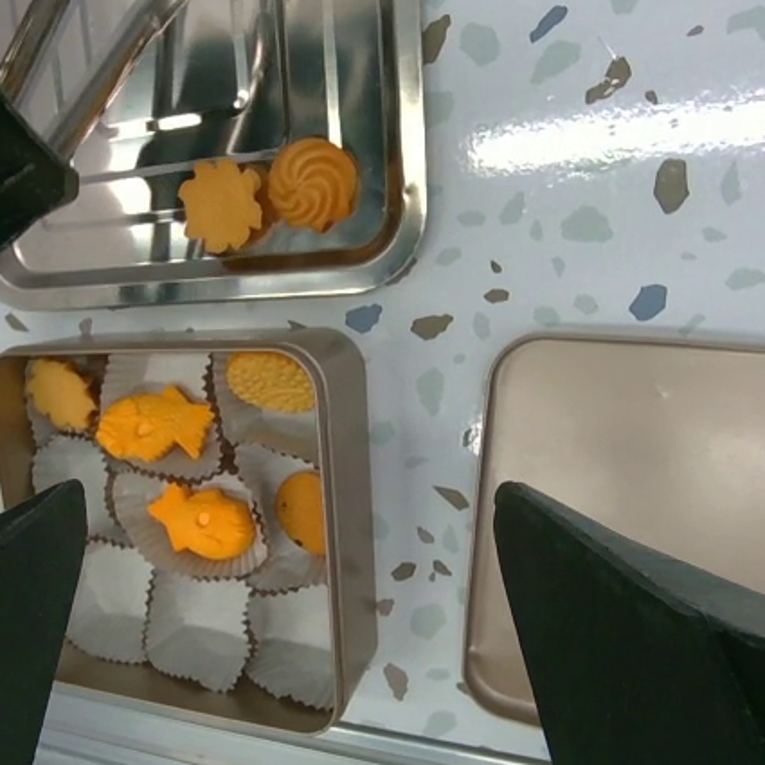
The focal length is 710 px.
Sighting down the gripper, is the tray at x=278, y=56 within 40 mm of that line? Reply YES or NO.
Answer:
YES.
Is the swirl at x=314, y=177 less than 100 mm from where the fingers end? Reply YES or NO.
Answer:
NO.
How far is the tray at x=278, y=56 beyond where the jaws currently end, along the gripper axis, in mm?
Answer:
Approx. 249 mm.
